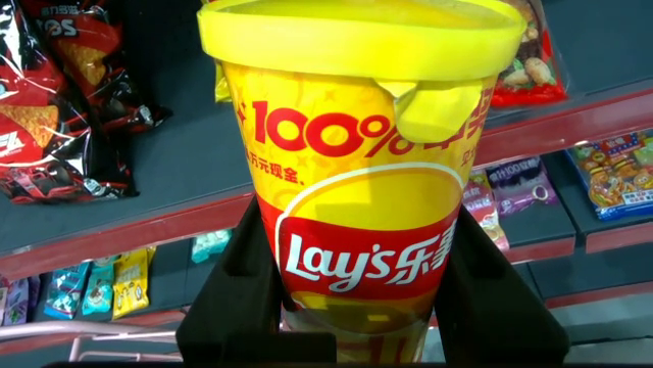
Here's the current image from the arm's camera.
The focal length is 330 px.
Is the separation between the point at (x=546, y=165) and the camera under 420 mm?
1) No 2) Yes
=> 1) No
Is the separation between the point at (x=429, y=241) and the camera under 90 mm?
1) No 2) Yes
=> 2) Yes
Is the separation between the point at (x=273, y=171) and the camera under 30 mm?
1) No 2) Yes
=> 1) No
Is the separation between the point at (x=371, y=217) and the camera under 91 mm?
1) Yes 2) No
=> 1) Yes
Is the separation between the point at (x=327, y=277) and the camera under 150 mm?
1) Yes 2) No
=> 1) Yes
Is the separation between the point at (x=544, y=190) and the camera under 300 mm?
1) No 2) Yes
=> 1) No
